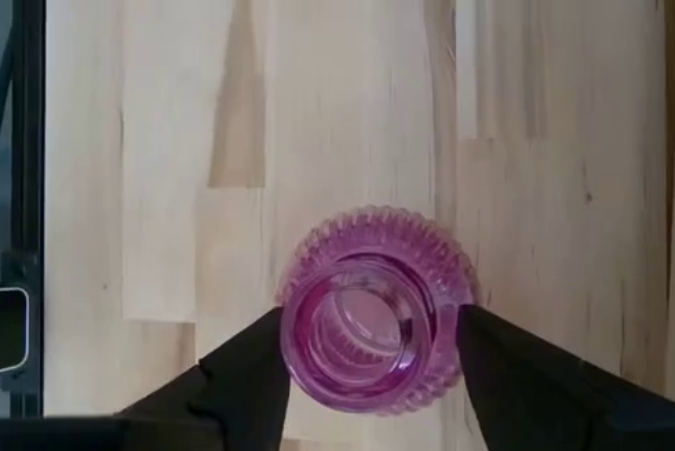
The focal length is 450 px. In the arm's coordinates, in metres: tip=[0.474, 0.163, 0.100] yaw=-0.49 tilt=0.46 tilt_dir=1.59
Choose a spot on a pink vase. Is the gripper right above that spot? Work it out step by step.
Pink vase: pixel (378, 280)
Where the gripper would land: (387, 322)
Gap right in the picture ≈ -0.003 m
Gap up in the picture ≈ 0.010 m
Picture right, in the arm's axes = (cos(yaw), sin(yaw)) = (cos(-0.49), sin(-0.49)) = (0.882, -0.471)
Picture up, in the arm's axes = (-sin(yaw), cos(yaw)) = (0.471, 0.882)
Move = gap right × picture right + gap up × picture up = -0.003 × (0.882, -0.471) + 0.010 × (0.471, 0.882) = (0.002, 0.010) m
Goal = tip + move = (0.474, 0.163) + (0.002, 0.010) = (0.476, 0.173) m
Distance to move = √(0.002² + 0.010²) = 0.010 m
Lined up (within 0.02 m)? 0.010 < 0.02, so yes
